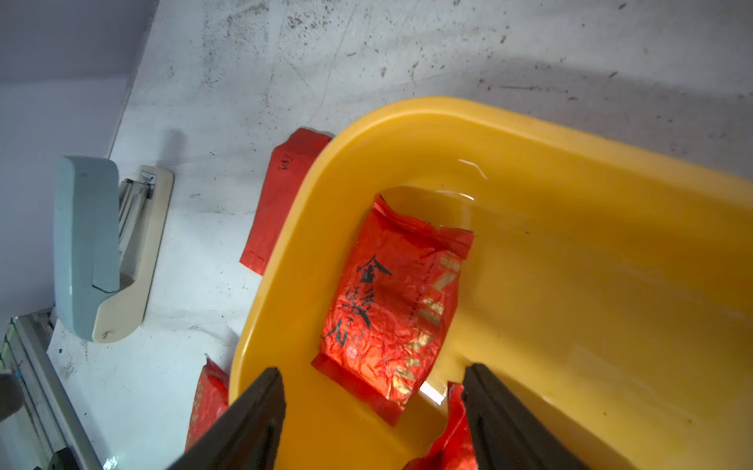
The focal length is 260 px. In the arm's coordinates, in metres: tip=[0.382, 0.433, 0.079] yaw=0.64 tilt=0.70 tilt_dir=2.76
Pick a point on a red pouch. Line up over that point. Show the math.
Red pouch: at (393, 307)
Spot straight below the gripper: (404, 350)
Offset right in the picture ≈ -0.005 m
Offset up in the picture ≈ 0.019 m
Picture right, in the arm's axes = (cos(yaw), sin(yaw)) = (cos(0.64), sin(0.64)) = (0.802, 0.597)
Picture up, in the arm's axes = (-sin(yaw), cos(yaw)) = (-0.597, 0.802)
Move = offset right × picture right + offset up × picture up = -0.005 × (0.802, 0.597) + 0.019 × (-0.597, 0.802) = (-0.015, 0.012) m
Target = tip + move = (0.382, 0.433) + (-0.015, 0.012) = (0.367, 0.445) m
Distance to move = √((-0.015)² + 0.012²) = 0.019 m
Already lined up (within 0.02 m)? 0.019 < 0.02, so yes
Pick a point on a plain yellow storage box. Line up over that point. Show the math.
Plain yellow storage box: at (605, 310)
Spot straight below the gripper: (404, 350)
Offset right in the picture ≈ 0.085 m
Offset up in the picture ≈ 0.022 m
Picture right, in the arm's axes = (cos(yaw), sin(yaw)) = (cos(0.64), sin(0.64)) = (0.802, 0.597)
Picture up, in the arm's axes = (-sin(yaw), cos(yaw)) = (-0.597, 0.802)
Move = offset right × picture right + offset up × picture up = 0.085 × (0.802, 0.597) + 0.022 × (-0.597, 0.802) = (0.055, 0.068) m
Target = tip + move = (0.382, 0.433) + (0.055, 0.068) = (0.437, 0.501) m
Distance to move = √(0.055² + 0.068²) = 0.087 m
Already lined up (within 0.02 m)? 0.087 ≥ 0.02, so no
